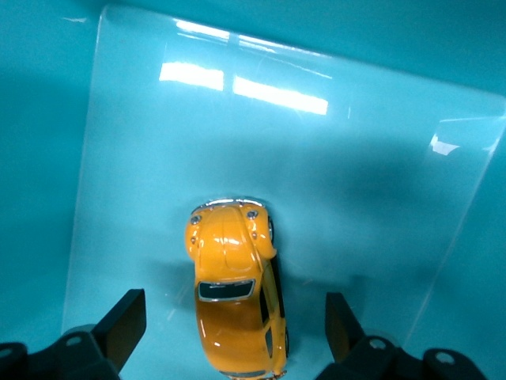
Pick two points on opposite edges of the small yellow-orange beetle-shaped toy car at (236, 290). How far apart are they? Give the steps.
Actual span ≈ 4.9 cm
Endpoints: (194, 296), (280, 284)
Apparent span = √((280 - 194)² + (296 - 284)²) = 87 px
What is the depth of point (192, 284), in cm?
19.9
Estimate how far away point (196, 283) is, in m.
0.163
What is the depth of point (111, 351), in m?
0.116
